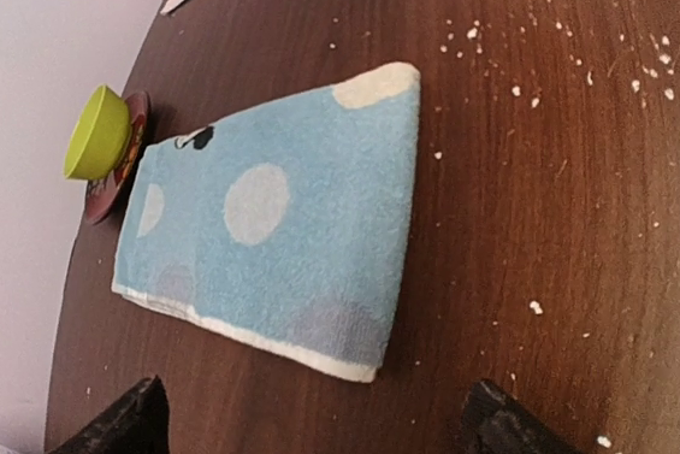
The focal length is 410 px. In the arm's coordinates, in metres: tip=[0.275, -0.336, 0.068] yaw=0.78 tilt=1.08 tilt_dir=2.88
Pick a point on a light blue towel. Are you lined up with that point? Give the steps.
Light blue towel: pixel (265, 237)
Where the gripper would land if lowered straight down: (425, 393)
Error right in the picture ~ -0.068 m
Error up in the picture ~ 0.072 m
Picture right, in the arm's axes = (cos(yaw), sin(yaw)) = (cos(0.78), sin(0.78)) = (0.711, 0.703)
Picture up, in the arm's axes = (-sin(yaw), cos(yaw)) = (-0.703, 0.711)
Move = error right * picture right + error up * picture up = -0.068 * (0.711, 0.703) + 0.072 * (-0.703, 0.711) = (-0.099, 0.003) m
New position = tip + move = (0.275, -0.336) + (-0.099, 0.003) = (0.176, -0.333) m
Distance to move = sqrt((-0.099)**2 + 0.003**2) = 0.099 m
Lined up (within 0.02 m)? 0.099 >= 0.02, so no
